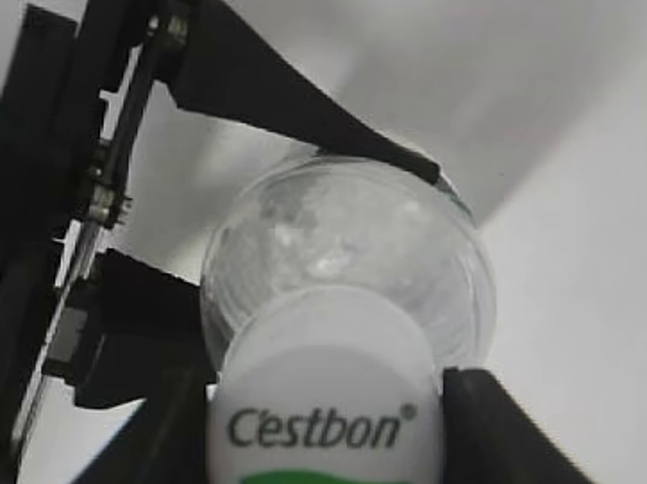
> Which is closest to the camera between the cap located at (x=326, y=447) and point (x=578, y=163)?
The cap located at (x=326, y=447)
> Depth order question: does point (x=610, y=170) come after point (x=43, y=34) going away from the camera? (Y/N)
Y
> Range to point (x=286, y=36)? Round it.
27 cm
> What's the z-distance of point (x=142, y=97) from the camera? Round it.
19 cm
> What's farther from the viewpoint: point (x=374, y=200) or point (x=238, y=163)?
Point (x=238, y=163)
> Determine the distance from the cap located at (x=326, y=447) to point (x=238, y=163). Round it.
18 cm
